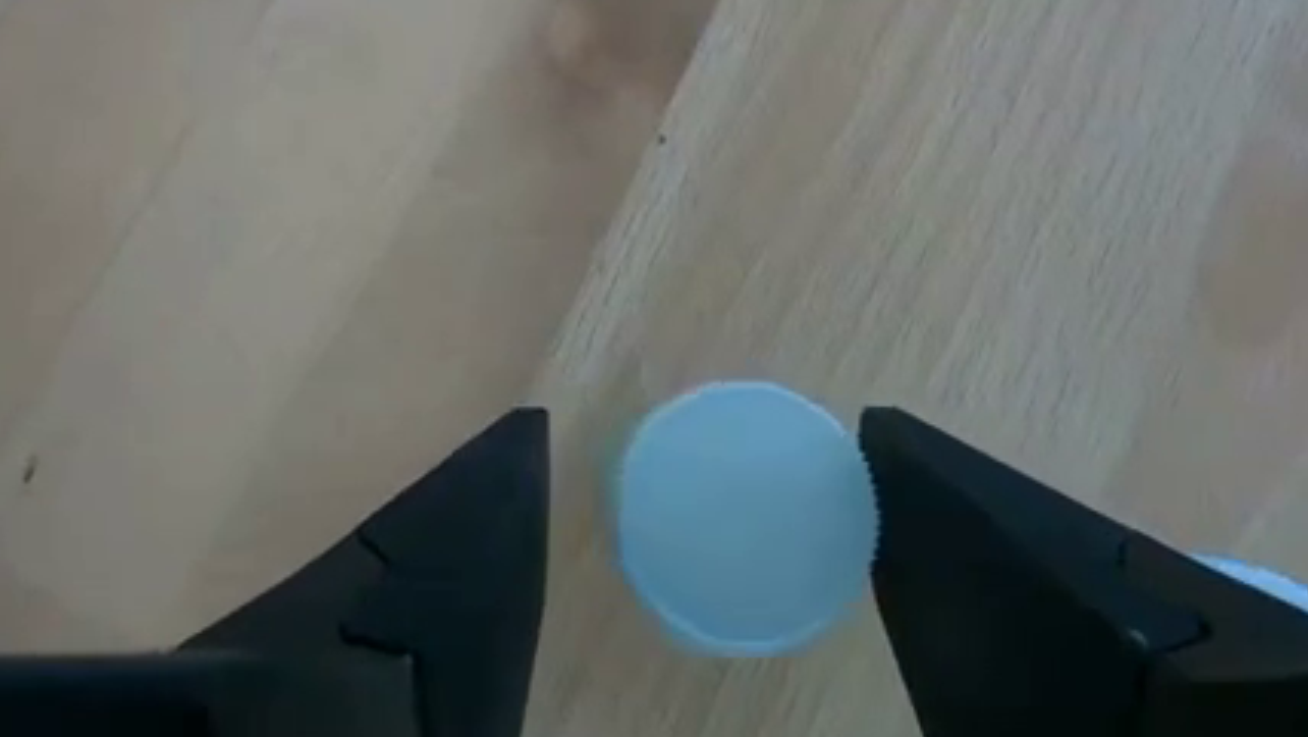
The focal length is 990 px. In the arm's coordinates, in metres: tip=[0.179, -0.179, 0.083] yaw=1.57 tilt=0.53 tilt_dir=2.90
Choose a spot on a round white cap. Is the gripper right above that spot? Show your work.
Round white cap: at (750, 515)
Spot straight below the gripper: (699, 459)
Gap right in the picture ~ 0.001 m
Gap up in the picture ~ -0.005 m
Picture right, in the arm's axes = (cos(yaw), sin(yaw)) = (cos(1.57), sin(1.57)) = (0.001, 1.000)
Picture up, in the arm's axes = (-sin(yaw), cos(yaw)) = (-1.000, 0.001)
Move = gap right * picture right + gap up * picture up = 0.001 * (0.001, 1.000) + (-0.005) * (-1.000, 0.001) = (0.005, 0.001) m
Target = tip + move = (0.179, -0.179) + (0.005, 0.001) = (0.184, -0.178) m
Distance to move = sqrt(0.005**2 + 0.001**2) = 0.005 m
Lined up (within 0.02 m)? 0.005 < 0.02, so yes
